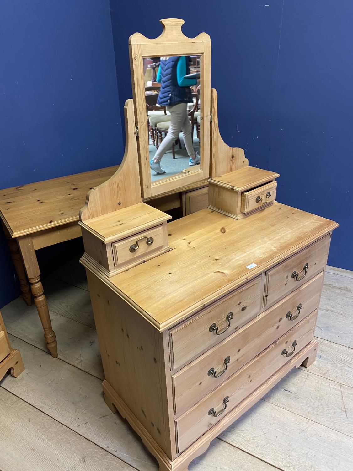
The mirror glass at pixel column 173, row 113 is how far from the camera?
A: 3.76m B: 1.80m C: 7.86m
B

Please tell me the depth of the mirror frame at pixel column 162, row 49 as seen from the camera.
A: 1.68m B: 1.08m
A

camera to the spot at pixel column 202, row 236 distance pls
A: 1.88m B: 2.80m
A

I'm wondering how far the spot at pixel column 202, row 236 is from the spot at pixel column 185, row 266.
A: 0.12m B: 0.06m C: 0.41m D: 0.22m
D

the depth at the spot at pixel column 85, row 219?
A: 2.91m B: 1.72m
B

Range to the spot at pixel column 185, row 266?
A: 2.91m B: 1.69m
B

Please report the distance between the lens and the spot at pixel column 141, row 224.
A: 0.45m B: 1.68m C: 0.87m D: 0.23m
B

